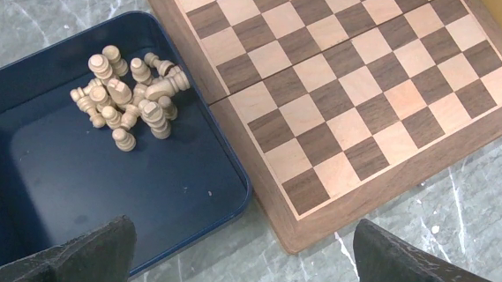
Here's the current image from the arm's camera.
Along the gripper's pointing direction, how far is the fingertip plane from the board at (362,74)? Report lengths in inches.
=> About 8.3 in along the axis.
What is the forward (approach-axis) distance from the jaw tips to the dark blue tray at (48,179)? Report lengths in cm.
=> Still 12.2 cm.
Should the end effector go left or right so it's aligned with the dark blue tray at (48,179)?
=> From what I can see, left.
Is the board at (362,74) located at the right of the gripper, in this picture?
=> yep
